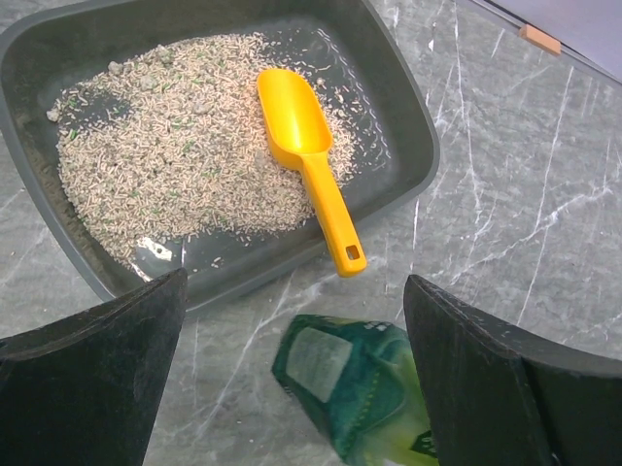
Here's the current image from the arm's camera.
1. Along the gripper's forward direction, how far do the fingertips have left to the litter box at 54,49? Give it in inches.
About 8.8 in.
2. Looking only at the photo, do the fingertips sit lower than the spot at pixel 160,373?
No.
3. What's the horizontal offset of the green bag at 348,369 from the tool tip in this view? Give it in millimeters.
Roughly 32 mm right for the green bag at 348,369.
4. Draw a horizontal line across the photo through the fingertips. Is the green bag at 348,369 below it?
Yes.
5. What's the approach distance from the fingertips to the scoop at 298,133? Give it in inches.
Looks like 8.4 in.
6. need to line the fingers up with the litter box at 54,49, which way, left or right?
Should be left.
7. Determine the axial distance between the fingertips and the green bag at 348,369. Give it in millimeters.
About 13 mm, forward only.
